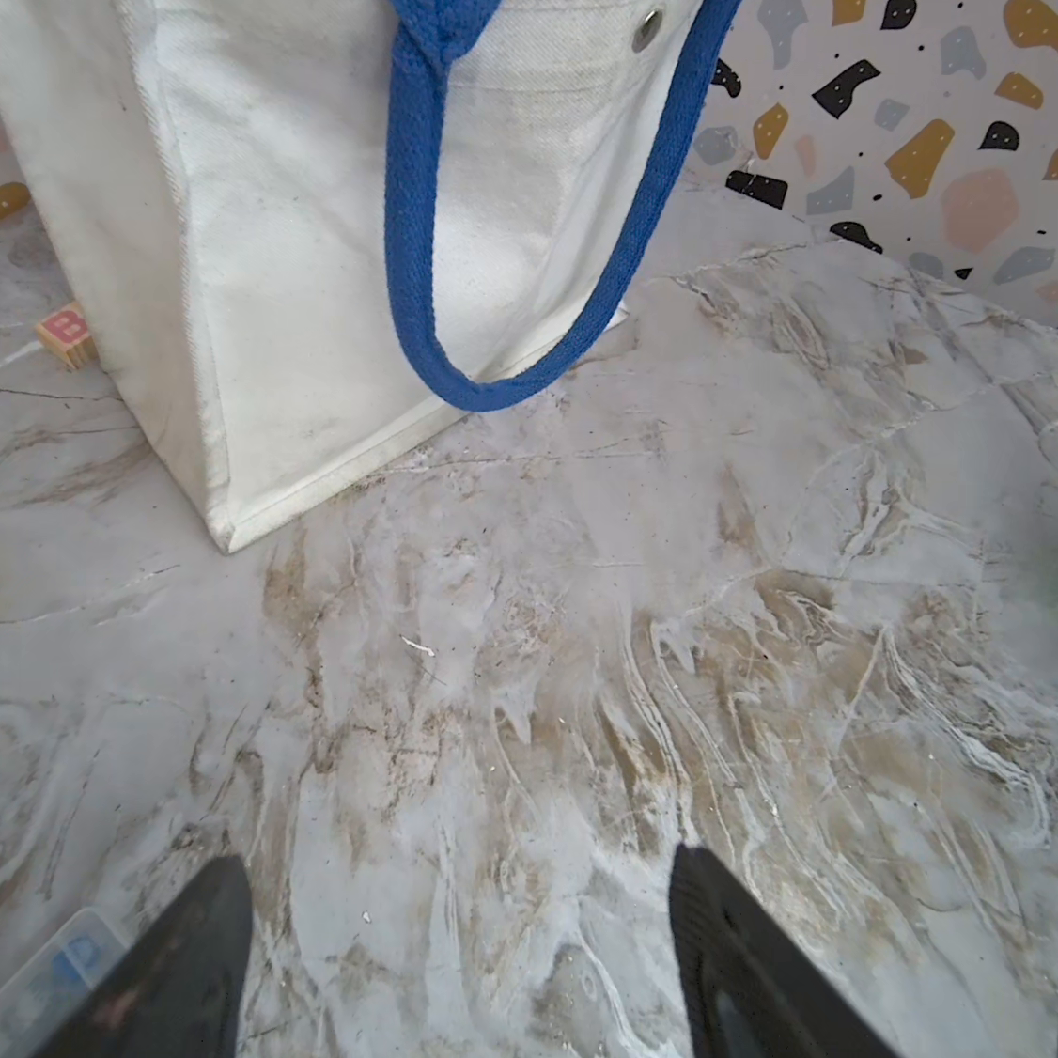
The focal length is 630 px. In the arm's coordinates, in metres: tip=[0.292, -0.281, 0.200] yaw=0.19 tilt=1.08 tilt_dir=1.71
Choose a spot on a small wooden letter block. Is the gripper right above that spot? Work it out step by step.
Small wooden letter block: pixel (67, 336)
Going straight down, the gripper lands at: (421, 954)
Offset right in the picture ≈ -0.218 m
Offset up in the picture ≈ 0.283 m
Picture right, in the arm's axes = (cos(yaw), sin(yaw)) = (cos(0.19), sin(0.19)) = (0.982, 0.189)
Picture up, in the arm's axes = (-sin(yaw), cos(yaw)) = (-0.189, 0.982)
Move = offset right × picture right + offset up × picture up = -0.218 × (0.982, 0.189) + 0.283 × (-0.189, 0.982) = (-0.268, 0.237) m
Goal = tip + move = (0.292, -0.281) + (-0.268, 0.237) = (0.024, -0.044) m
Distance to move = √((-0.268)² + 0.237²) = 0.358 m
Lined up (within 0.02 m)? 0.358 ≥ 0.02, so no
